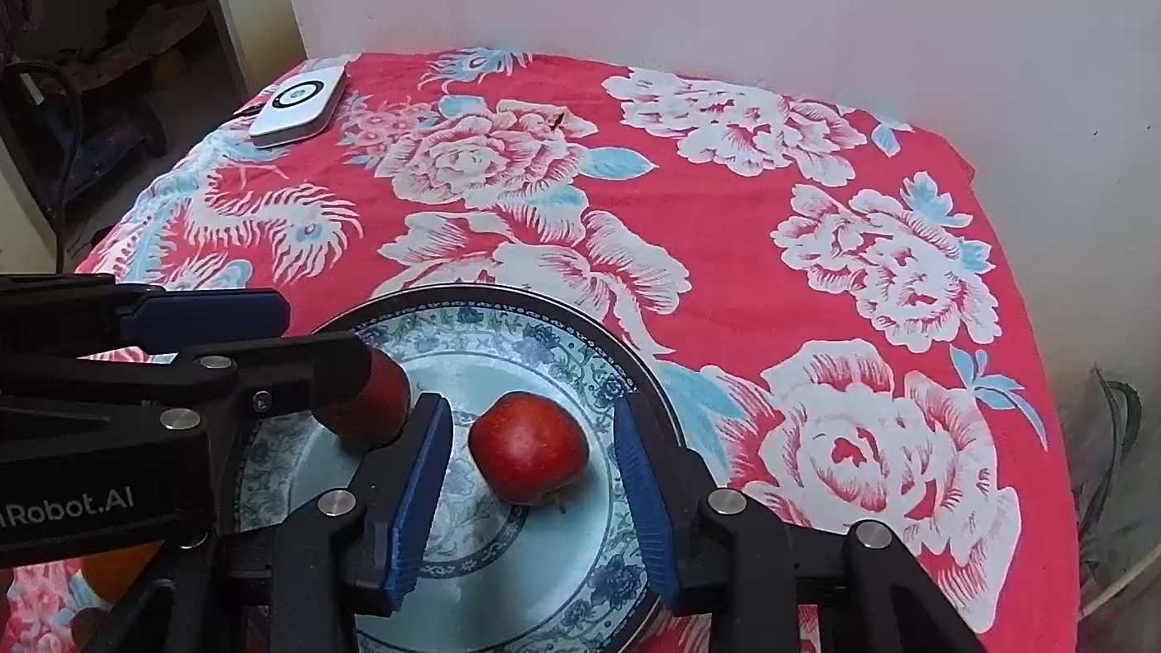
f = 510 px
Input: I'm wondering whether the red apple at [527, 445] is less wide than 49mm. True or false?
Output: true
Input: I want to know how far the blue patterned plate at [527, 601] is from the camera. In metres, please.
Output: 0.119m
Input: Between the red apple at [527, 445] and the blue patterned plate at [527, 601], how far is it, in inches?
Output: 1.8in
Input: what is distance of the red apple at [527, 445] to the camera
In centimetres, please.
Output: 12.6cm
